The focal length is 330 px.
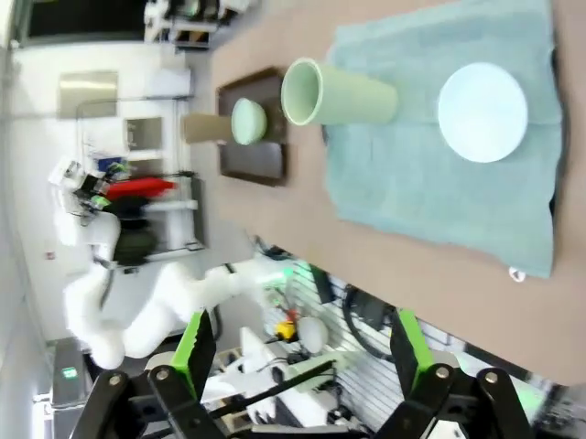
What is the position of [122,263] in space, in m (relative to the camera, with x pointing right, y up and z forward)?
(-2.185, -0.456, 3.761)

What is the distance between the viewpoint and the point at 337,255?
26.04 inches

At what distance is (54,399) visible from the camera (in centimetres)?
274.3

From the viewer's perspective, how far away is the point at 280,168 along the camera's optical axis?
75.6cm

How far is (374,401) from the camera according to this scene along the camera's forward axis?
2.730 feet

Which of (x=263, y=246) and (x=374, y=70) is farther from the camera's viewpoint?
(x=263, y=246)

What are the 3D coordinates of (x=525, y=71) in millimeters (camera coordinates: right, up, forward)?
(272, 186, 299)

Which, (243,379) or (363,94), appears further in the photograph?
(243,379)

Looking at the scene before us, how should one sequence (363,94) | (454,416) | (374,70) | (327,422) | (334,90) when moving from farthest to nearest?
(327,422), (374,70), (363,94), (334,90), (454,416)

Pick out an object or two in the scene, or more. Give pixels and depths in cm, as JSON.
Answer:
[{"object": "teal mat", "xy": [439, 192], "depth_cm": 42.9}, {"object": "sage cup", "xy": [339, 91], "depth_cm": 38.3}, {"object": "pale blue bowl", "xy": [482, 110], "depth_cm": 31.6}]

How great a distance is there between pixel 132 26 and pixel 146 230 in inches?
101.43

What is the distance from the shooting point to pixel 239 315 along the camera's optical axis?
3.56 m

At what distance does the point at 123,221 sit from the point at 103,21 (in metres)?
2.49

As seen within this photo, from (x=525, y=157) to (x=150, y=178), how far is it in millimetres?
4055

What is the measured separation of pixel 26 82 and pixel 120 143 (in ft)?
4.77

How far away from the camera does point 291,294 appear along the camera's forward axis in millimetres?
1109

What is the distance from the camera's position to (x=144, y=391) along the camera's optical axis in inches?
3.50

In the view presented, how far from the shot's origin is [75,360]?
10.747 ft
